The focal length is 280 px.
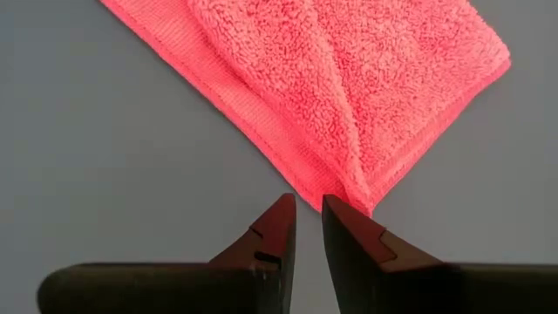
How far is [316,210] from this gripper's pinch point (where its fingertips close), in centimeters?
3.8

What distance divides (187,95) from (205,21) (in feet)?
0.122

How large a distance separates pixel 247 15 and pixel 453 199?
15.2 centimetres

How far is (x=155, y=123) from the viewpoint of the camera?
14.1 cm

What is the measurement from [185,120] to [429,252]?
0.493ft

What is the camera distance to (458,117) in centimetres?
16.7

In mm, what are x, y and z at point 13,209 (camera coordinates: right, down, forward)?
(-123, 24, 128)

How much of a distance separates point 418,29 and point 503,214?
119 millimetres

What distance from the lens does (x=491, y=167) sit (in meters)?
0.167

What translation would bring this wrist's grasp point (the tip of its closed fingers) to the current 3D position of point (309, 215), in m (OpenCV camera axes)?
(0.005, 0.011, 0.038)

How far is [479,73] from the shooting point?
159 mm

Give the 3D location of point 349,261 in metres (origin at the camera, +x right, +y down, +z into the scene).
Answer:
(0.018, 0.027, 0.074)

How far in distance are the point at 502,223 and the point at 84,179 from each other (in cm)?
22.9

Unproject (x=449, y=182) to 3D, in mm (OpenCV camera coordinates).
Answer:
(98, 14, 162)

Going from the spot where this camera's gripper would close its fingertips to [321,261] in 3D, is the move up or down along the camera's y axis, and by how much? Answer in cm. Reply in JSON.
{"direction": "down", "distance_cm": 3.5}

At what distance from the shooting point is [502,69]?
0.528 feet

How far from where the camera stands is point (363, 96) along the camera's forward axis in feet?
0.494

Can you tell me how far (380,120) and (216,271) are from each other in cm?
13.6

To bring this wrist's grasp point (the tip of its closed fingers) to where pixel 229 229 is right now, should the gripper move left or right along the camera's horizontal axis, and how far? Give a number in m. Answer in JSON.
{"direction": "left", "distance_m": 0.036}

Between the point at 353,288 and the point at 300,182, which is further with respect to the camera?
the point at 300,182

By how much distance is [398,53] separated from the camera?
155mm

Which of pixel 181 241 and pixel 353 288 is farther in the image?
pixel 181 241

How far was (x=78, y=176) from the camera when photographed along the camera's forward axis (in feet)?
0.438

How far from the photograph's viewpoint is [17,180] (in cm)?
12.9
